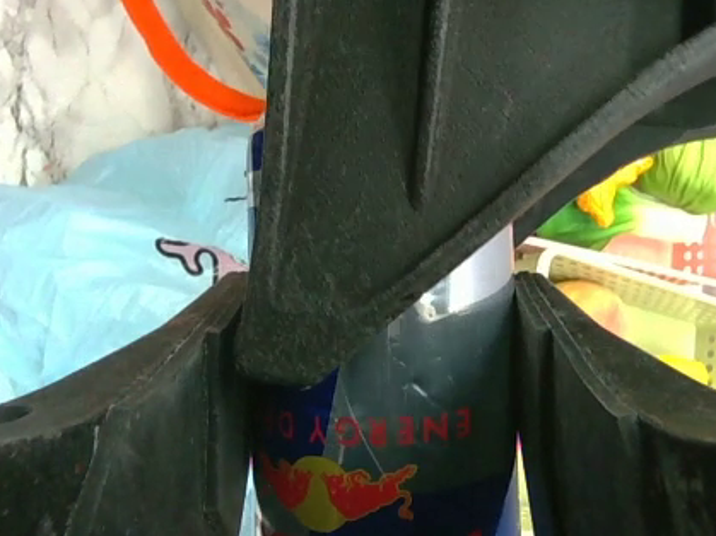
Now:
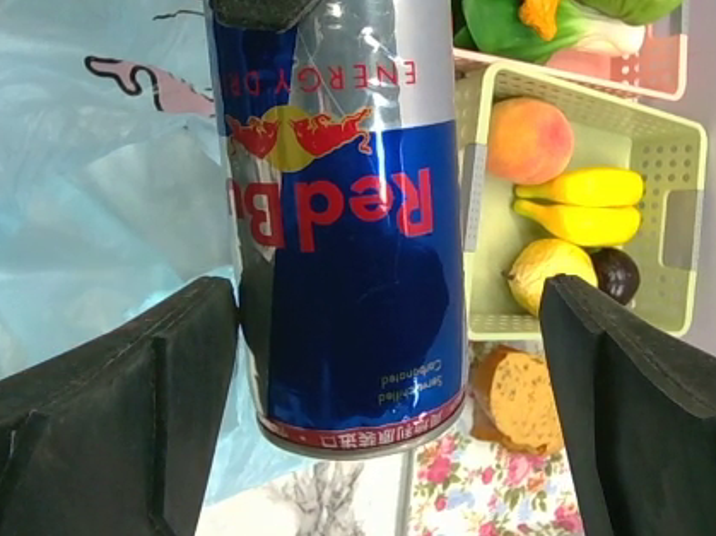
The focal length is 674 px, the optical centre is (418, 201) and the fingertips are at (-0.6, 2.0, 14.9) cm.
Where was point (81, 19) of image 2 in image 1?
[162, 195]
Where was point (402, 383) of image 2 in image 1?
out of view
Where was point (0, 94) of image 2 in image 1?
[77, 269]
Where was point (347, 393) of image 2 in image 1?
out of view
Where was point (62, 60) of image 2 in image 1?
[136, 241]
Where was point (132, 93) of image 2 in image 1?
[194, 273]
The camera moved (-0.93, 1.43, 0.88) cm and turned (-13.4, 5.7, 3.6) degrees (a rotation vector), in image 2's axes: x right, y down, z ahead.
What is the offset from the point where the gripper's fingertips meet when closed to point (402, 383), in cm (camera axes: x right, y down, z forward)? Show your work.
In image 1: out of view, so can't triangulate
Estimated depth ≈ 13.5 cm
Right of the camera = (x − centre x) × depth ÷ focal length = (402 − 418) × 13.5 ÷ 674 = -0.3 cm
Down from the camera = (y − centre y) × depth ÷ focal length = (383 − 201) × 13.5 ÷ 674 = 3.6 cm
Offset = (right, down, depth) − fingertips = (-0.3, 3.6, 13.5) − (-0.6, 2.0, 14.9) = (0.3, 1.6, -1.4) cm
Between the fingers? yes
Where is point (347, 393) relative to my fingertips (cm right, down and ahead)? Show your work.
In image 1: out of view, so can't triangulate
Estimated depth ≈ 13.3 cm
Right of the camera = (x − centre x) × depth ÷ focal length = (347 − 418) × 13.3 ÷ 674 = -1.4 cm
Down from the camera = (y − centre y) × depth ÷ focal length = (393 − 201) × 13.3 ÷ 674 = 3.8 cm
Offset = (right, down, depth) − fingertips = (-1.4, 3.8, 13.3) − (-0.6, 2.0, 14.9) = (-0.8, 1.8, -1.6) cm
Between the fingers? yes
